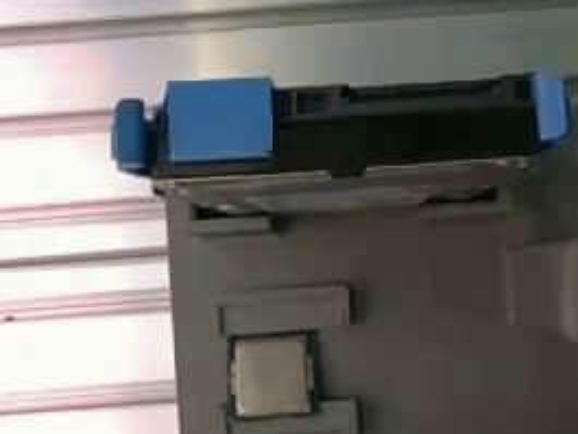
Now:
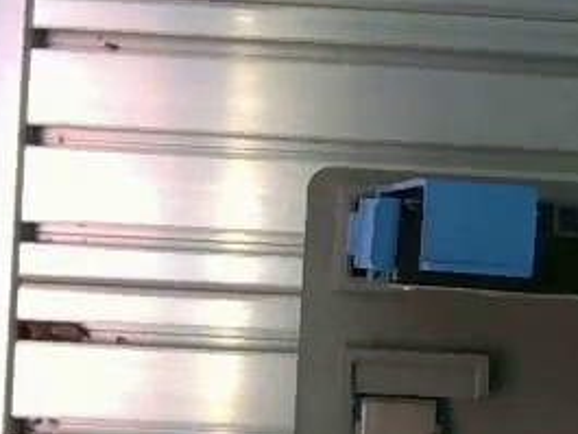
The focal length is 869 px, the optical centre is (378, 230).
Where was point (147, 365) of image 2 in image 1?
[36, 337]
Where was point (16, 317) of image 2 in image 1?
out of view
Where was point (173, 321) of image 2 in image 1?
[56, 293]
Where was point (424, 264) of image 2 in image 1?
[172, 158]
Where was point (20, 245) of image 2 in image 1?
out of view
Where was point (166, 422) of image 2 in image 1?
[58, 389]
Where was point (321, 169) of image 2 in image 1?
hidden
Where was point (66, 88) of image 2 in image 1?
out of view
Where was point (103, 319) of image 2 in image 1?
out of view
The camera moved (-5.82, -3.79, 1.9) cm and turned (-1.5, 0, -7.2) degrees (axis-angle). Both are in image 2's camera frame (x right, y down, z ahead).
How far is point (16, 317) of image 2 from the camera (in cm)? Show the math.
In image 1: out of view, so can't triangulate
Estimated depth: about 35.5 cm
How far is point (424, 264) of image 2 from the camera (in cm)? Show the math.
In image 1: (172, 158)
Lens distortion: small
Corrected for the turn = (172, 158) rotated by (1.5, 0, 7.2) degrees = (184, 110)
Disparity in x = 184 - 424 = -240 px
Pixels from centre = 184 - 378 = -194 px
Depth = (focal length * move right - pixels from centre * move ahead) / disparity = (869 * (-5.82) - (-194) * 1.9) / (-240) = (-5057.58 - (-368.6)) / (-240) = -4688.98 / (-240) = 19.5 cm
